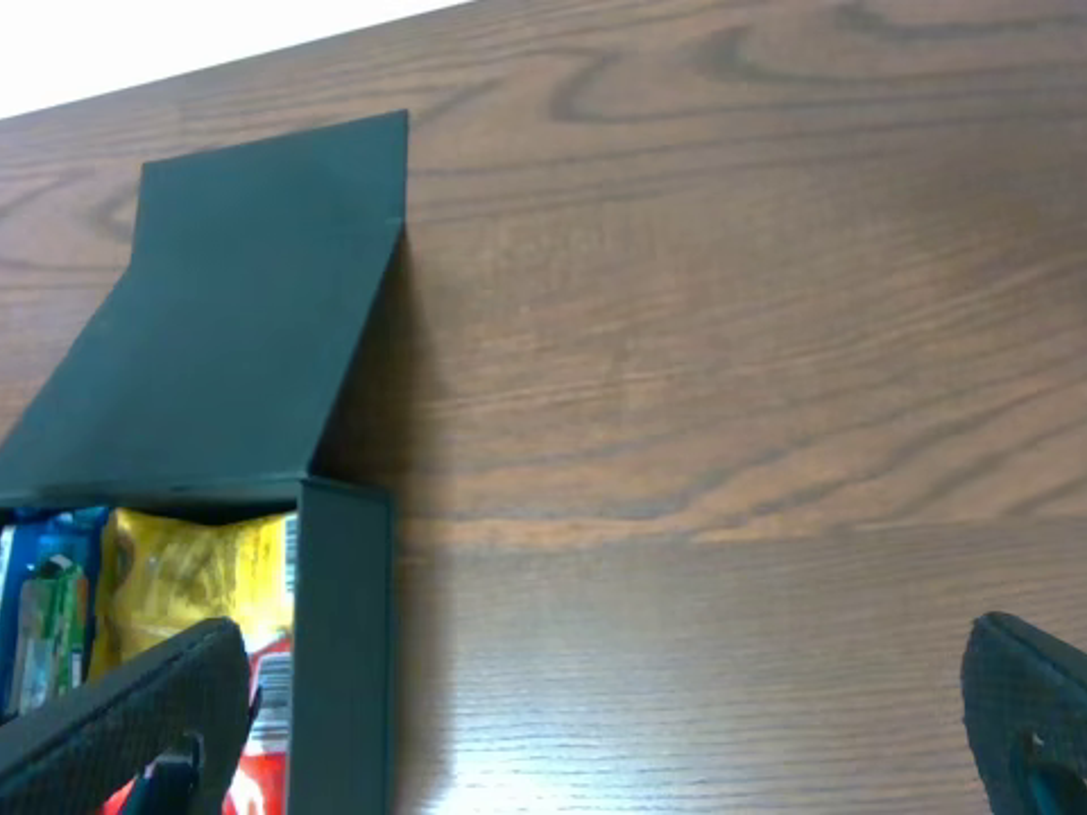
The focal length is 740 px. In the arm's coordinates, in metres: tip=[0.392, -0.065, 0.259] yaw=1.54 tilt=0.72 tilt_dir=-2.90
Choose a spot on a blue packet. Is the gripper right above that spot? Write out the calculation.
Blue packet: at (50, 533)
Going straight down, the gripper lands at: (732, 620)
Gap right in the picture ~ -0.332 m
Gap up in the picture ~ 0.040 m
Picture right, in the arm's axes = (cos(yaw), sin(yaw)) = (cos(1.54), sin(1.54)) = (0.031, 1.000)
Picture up, in the arm's axes = (-sin(yaw), cos(yaw)) = (-1.000, 0.031)
Move = gap right * picture right + gap up * picture up = -0.332 * (0.031, 1.000) + 0.040 * (-1.000, 0.031) = (-0.050, -0.331) m
Goal = tip + move = (0.392, -0.065) + (-0.050, -0.331) = (0.342, -0.396) m
Length of the move = sqrt((-0.050)**2 + (-0.331)**2) = 0.335 m
Lined up (within 0.02 m)? 0.335 >= 0.02, so no
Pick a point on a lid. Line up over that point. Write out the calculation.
Lid: at (182, 404)
Going straight down, the gripper lands at: (732, 620)
Gap right in the picture ~ -0.269 m
Gap up in the picture ~ 0.105 m
Picture right, in the arm's axes = (cos(yaw), sin(yaw)) = (cos(1.54), sin(1.54)) = (0.031, 1.000)
Picture up, in the arm's axes = (-sin(yaw), cos(yaw)) = (-1.000, 0.031)
Move = gap right * picture right + gap up * picture up = -0.269 * (0.031, 1.000) + 0.105 * (-1.000, 0.031) = (-0.113, -0.266) m
Goal = tip + move = (0.392, -0.065) + (-0.113, -0.266) = (0.279, -0.331) m
Length of the move = sqrt((-0.113)**2 + (-0.266)**2) = 0.289 m
Lined up before moving (within 0.02 m)? 0.289 >= 0.02, so no
